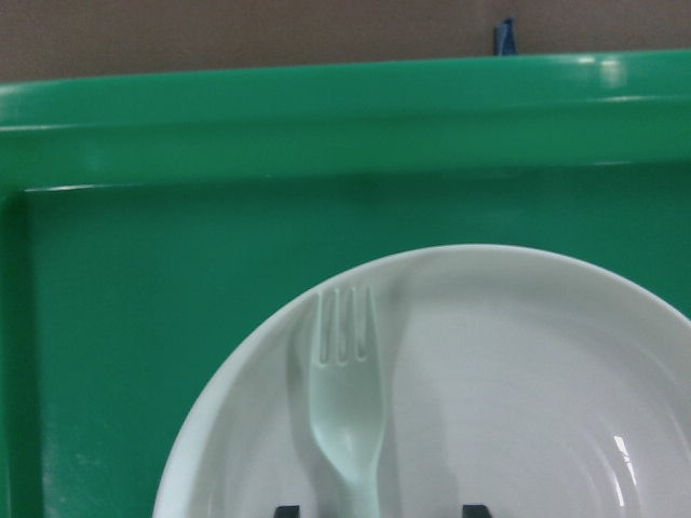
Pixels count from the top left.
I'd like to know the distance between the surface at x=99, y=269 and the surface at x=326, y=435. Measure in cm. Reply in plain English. About 9.1 centimeters, straight-line.
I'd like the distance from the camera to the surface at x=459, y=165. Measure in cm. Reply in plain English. It's 16.0 centimeters away.
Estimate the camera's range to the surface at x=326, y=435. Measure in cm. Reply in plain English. It's 15.4 centimeters away.
